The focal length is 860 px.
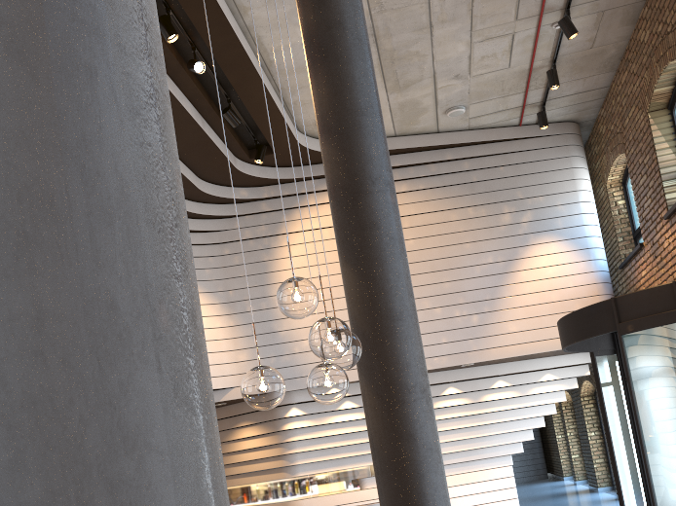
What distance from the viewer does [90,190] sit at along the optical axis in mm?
307

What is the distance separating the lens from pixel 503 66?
11.4m

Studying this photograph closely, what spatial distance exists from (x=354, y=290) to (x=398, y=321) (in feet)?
0.99

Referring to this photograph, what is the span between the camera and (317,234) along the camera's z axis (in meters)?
13.0

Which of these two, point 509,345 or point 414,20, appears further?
point 509,345

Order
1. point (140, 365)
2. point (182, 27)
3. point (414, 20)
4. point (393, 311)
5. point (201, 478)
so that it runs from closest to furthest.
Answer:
point (140, 365), point (201, 478), point (393, 311), point (182, 27), point (414, 20)

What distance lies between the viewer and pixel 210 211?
41.5 ft

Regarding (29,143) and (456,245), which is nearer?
(29,143)

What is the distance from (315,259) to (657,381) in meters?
5.68

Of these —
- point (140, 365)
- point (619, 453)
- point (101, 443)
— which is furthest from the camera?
point (619, 453)

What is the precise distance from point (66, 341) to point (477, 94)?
40.1ft

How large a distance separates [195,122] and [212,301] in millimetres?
3140

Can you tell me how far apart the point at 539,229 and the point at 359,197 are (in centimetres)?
899

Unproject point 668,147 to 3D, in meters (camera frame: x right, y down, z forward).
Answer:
(3.95, -1.23, 10.97)

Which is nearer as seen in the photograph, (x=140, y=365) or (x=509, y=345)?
(x=140, y=365)

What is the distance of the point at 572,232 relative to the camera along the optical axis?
525 inches

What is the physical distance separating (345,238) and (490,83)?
25.1ft

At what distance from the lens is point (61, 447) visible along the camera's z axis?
0.86 feet

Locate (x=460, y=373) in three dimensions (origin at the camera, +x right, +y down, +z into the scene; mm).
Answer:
(1888, 1861, 13341)

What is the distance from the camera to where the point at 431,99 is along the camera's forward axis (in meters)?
12.0

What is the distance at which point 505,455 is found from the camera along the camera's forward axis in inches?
554

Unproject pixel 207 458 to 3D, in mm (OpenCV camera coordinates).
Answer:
(-53, 84, 341)

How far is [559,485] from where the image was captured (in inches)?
954
